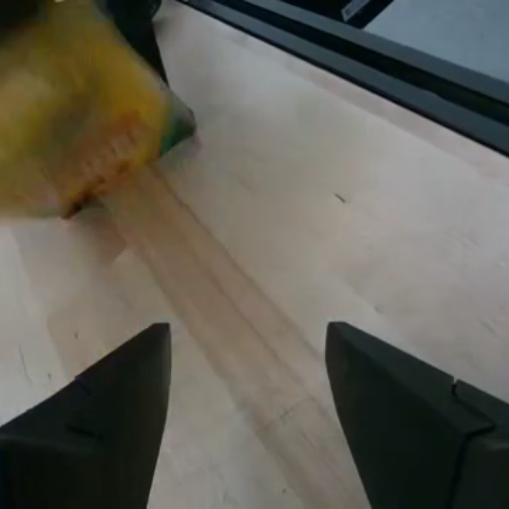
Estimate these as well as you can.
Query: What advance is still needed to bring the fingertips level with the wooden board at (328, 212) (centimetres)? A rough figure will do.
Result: 4 cm
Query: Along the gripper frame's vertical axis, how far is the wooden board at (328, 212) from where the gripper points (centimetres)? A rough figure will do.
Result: 2 cm up
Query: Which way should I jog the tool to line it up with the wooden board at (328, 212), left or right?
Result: right
